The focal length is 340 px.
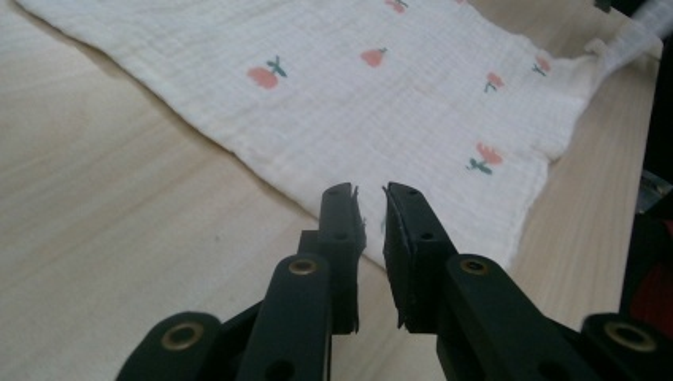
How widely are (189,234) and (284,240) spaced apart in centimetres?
3.7

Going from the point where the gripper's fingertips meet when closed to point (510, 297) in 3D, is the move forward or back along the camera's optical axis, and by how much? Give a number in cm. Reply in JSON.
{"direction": "back", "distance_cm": 5.5}

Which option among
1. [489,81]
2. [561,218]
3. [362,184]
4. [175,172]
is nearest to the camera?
[175,172]

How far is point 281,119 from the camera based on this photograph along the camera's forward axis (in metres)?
0.177

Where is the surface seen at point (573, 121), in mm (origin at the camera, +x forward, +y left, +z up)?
(260, -182, 52)

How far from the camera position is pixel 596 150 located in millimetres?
247

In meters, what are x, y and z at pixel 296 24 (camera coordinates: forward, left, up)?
(0.226, 0.026, 0.109)

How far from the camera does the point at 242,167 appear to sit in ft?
0.512

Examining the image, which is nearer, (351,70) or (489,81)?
(351,70)

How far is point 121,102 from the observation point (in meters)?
0.157

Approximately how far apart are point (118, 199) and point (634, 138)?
13.95 inches

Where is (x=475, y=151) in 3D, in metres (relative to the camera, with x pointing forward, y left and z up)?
(0.206, -0.085, 0.023)

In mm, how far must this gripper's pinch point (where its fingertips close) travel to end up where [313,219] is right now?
44

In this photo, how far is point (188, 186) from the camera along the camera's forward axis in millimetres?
143

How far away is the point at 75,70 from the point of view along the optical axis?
15.9cm

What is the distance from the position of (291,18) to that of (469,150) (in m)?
0.145

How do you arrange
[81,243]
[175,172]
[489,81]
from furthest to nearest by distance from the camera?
[489,81] > [175,172] > [81,243]

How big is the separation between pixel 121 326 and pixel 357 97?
158 millimetres

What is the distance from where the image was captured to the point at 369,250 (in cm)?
14.7

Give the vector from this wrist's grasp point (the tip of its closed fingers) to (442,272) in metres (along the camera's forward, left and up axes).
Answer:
(-0.041, -0.012, -0.011)

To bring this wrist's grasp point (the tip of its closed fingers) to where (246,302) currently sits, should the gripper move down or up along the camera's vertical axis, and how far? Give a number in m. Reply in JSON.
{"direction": "down", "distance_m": 0.034}

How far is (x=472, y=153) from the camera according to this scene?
0.672ft

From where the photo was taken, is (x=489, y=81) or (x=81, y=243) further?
(x=489, y=81)

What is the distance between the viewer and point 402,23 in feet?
0.859

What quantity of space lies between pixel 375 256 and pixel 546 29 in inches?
13.35

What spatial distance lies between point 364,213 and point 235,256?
6.0cm

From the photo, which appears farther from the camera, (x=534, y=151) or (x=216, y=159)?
(x=534, y=151)
